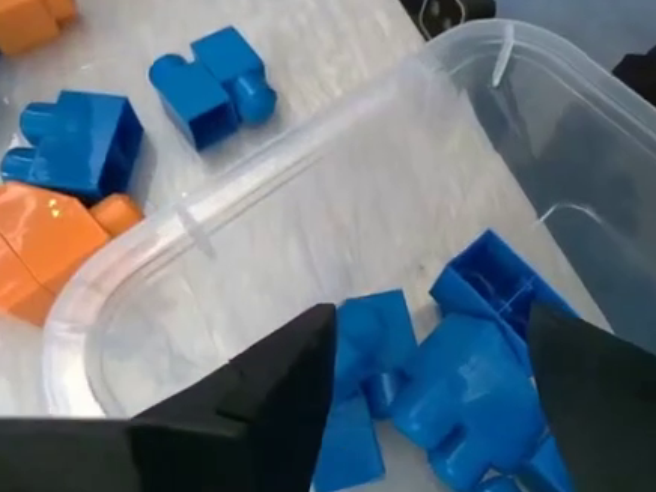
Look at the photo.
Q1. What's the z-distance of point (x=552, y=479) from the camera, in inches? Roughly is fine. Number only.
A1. 8

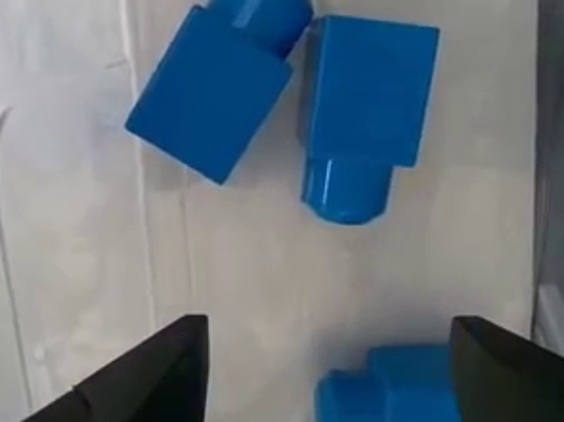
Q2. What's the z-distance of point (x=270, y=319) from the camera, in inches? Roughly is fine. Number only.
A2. 9

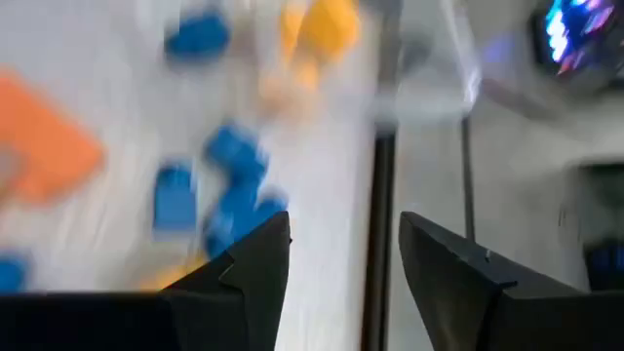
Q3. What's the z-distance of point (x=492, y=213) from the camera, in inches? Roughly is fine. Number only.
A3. 72

